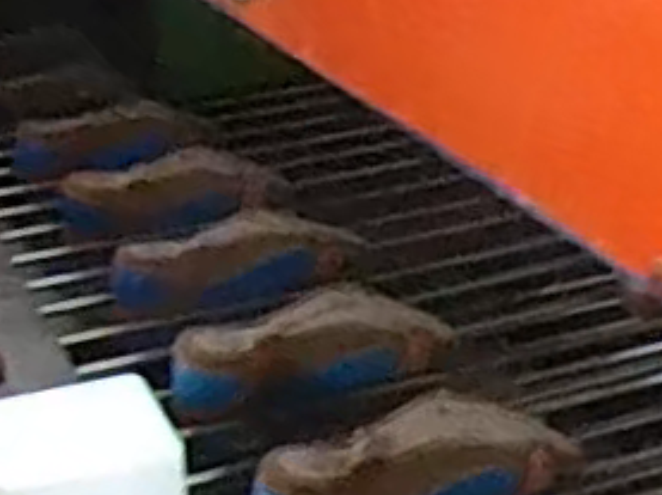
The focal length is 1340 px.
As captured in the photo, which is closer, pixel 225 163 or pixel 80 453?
pixel 80 453

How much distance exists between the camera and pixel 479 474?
94.2 cm

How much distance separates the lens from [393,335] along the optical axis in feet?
3.748

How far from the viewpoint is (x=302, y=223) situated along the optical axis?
133.3 centimetres

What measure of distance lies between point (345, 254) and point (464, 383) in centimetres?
26.8

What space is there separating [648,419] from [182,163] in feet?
1.919

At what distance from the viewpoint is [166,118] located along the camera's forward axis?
66.32 inches

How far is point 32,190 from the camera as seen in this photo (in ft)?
4.933

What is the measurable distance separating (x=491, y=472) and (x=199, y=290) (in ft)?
1.387

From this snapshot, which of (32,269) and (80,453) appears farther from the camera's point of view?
(32,269)

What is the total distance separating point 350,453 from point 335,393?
0.604 ft

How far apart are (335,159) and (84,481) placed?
2.757 feet

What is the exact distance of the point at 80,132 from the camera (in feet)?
5.182

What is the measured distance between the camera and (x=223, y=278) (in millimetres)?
1292

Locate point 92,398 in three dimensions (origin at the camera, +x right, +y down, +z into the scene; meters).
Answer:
(-0.140, 0.088, 0.779)

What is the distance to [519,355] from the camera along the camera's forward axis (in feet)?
3.995

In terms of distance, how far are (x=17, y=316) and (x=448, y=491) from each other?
43.4cm

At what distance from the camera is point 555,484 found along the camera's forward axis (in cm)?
96.6

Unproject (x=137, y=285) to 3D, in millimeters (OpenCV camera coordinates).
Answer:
(-180, 35, 1242)

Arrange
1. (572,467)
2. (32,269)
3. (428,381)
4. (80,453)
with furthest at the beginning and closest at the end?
(32,269) → (428,381) → (572,467) → (80,453)

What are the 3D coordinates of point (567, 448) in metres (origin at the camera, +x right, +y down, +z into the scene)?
(0.171, 0.146, 0.981)

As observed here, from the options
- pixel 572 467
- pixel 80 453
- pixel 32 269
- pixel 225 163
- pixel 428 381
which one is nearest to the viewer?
pixel 80 453
